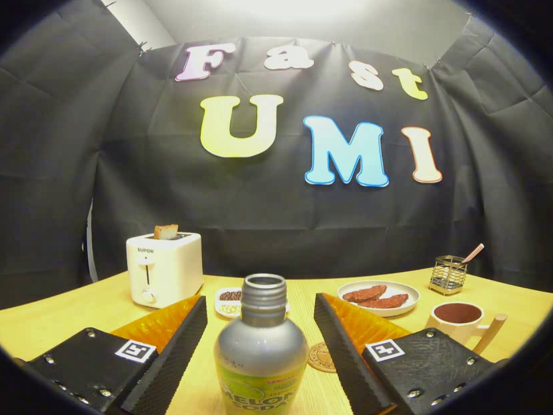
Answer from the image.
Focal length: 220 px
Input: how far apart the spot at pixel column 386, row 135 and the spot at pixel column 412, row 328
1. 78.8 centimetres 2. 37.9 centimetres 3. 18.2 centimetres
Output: 1.
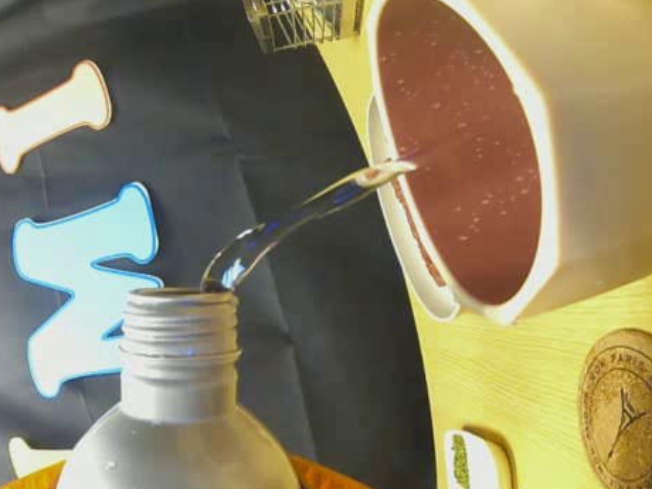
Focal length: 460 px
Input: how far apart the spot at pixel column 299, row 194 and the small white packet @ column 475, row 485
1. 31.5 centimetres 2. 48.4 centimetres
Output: 2.
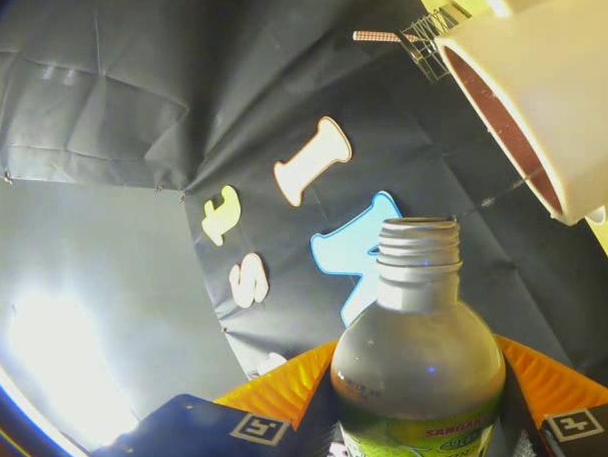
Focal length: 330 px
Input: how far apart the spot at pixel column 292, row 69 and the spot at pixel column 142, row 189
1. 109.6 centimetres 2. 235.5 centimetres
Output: 1.
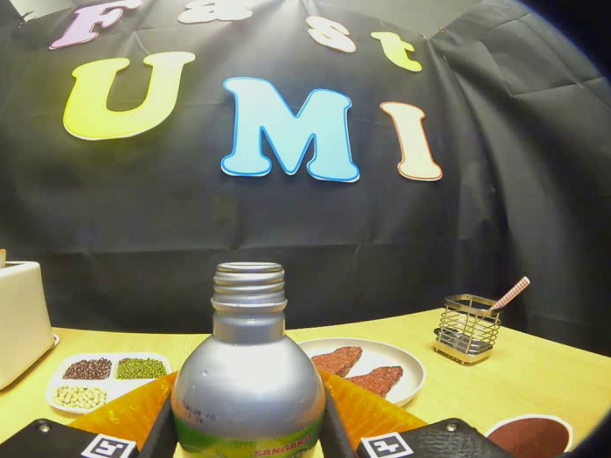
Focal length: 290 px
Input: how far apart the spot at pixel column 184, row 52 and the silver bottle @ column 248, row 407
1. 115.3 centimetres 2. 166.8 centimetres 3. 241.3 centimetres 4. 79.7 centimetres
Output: 4.
